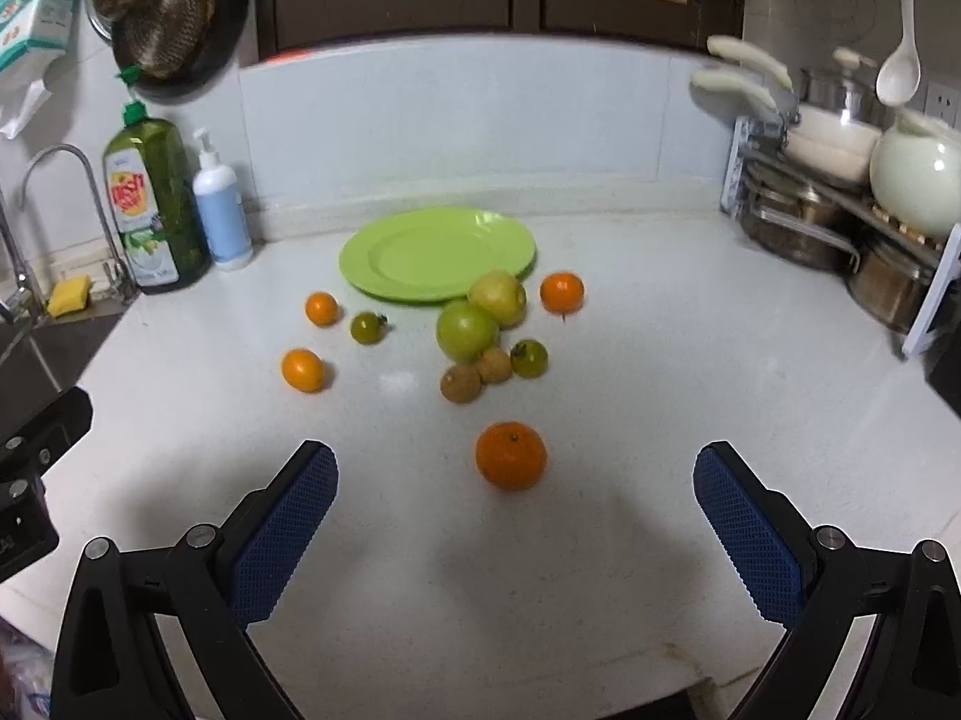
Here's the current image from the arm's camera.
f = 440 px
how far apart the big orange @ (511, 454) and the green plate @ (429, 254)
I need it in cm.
The vector from the big orange @ (511, 454) to the green plate @ (429, 254) has a length of 30.8 cm.

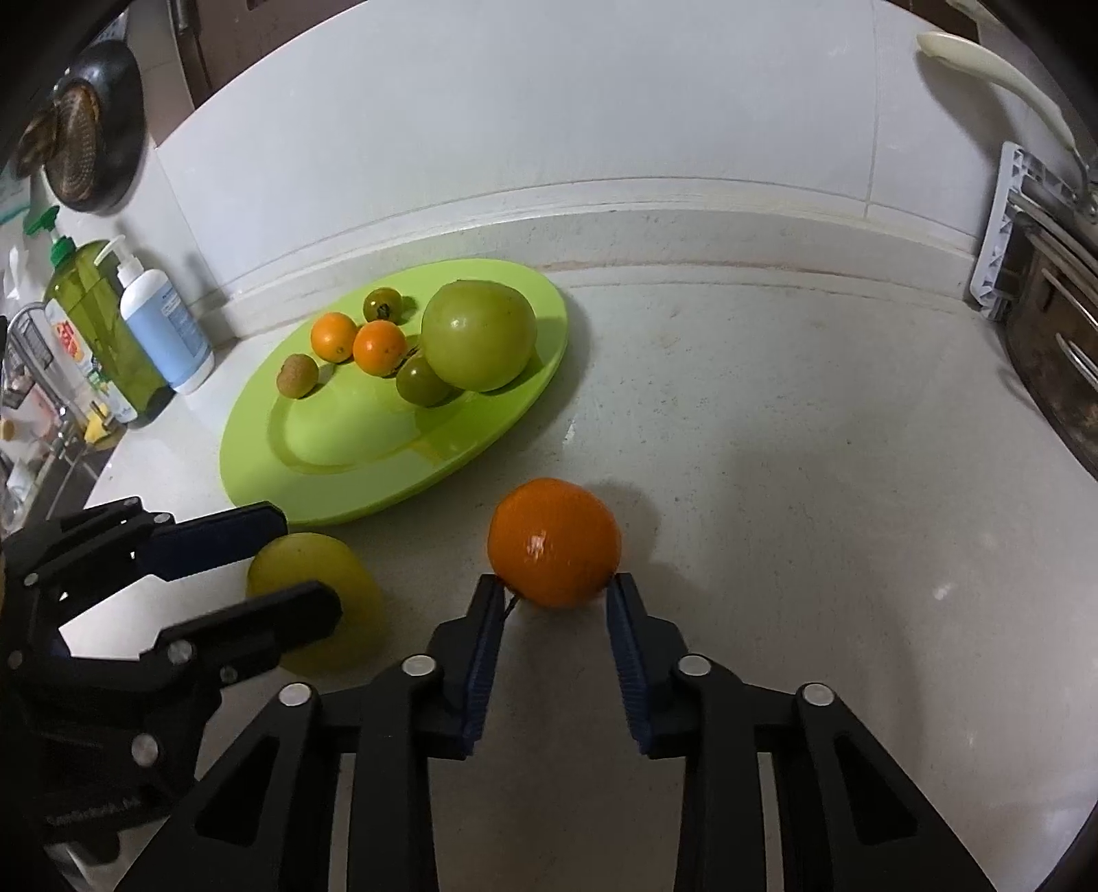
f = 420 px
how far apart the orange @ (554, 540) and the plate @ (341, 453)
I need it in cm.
The vector from the orange @ (554, 540) to the plate @ (341, 453) has a length of 13.6 cm.

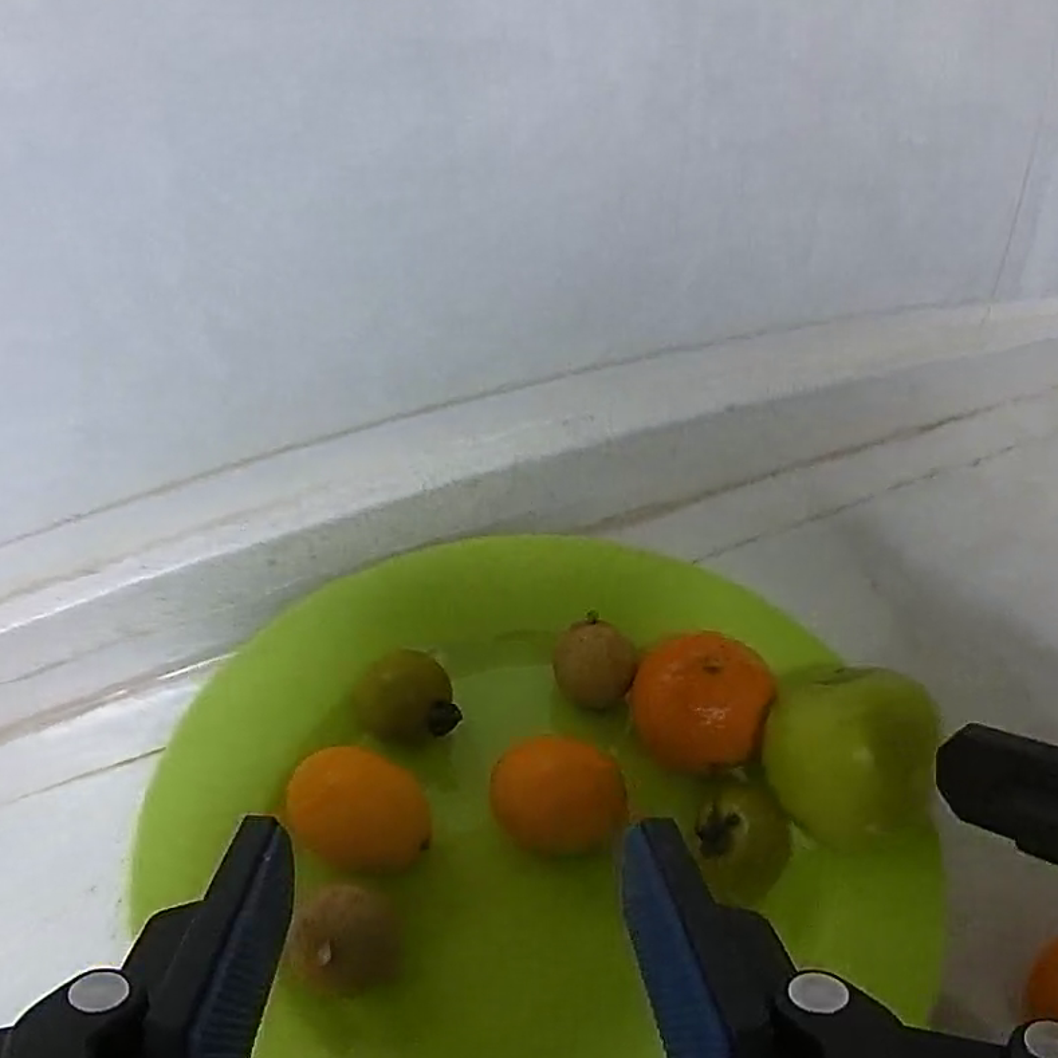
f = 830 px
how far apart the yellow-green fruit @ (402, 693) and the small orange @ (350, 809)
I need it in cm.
The vector from the yellow-green fruit @ (402, 693) to the small orange @ (350, 809) has a length of 4.0 cm.

